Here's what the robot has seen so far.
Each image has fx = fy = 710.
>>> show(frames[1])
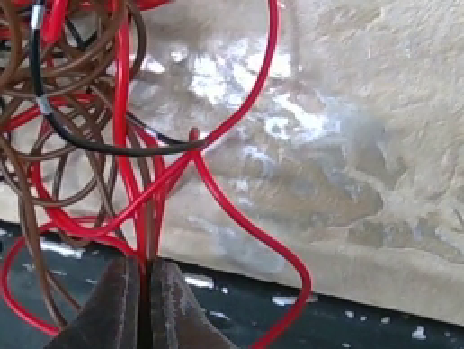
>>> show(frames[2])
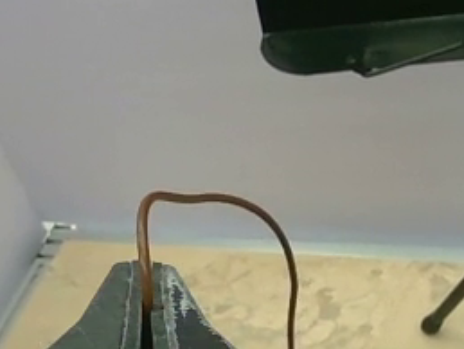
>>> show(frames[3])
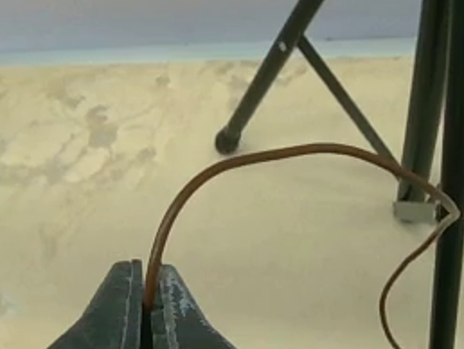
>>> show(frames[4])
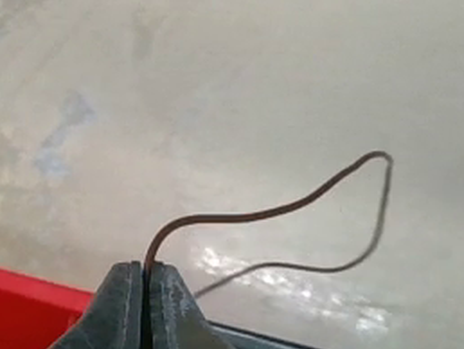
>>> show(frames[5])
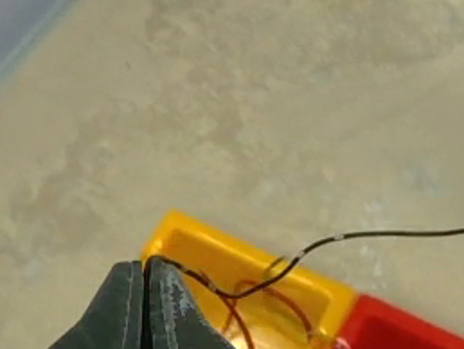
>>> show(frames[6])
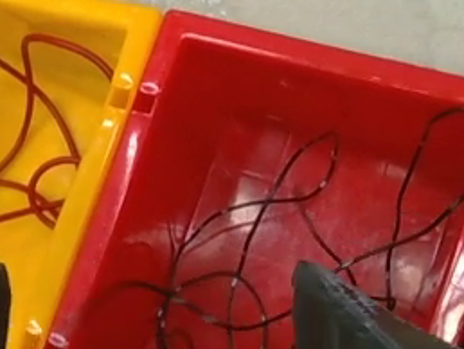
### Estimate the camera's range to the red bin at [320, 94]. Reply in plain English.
The red bin at [320, 94] appears at a camera distance of 24.6 centimetres.

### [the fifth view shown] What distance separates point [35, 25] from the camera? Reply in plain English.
The estimated depth of point [35, 25] from the camera is 67.9 centimetres.

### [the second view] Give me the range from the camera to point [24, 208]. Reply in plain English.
The distance from the camera to point [24, 208] is 102.9 centimetres.

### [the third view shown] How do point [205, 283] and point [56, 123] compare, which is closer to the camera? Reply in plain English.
Between point [205, 283] and point [56, 123], the one closer to the camera is point [205, 283].

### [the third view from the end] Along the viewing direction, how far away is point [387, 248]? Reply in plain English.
From the lens, point [387, 248] is about 32.1 centimetres away.

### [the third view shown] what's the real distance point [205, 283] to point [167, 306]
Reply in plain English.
The direct distance between point [205, 283] and point [167, 306] works out to 40.1 centimetres.

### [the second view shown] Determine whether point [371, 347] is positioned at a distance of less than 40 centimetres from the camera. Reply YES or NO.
NO.

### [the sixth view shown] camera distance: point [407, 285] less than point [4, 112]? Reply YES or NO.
YES.

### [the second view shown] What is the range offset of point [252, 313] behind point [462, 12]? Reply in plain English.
Point [252, 313] sits deeper in the scene than point [462, 12], by 44.3 centimetres.

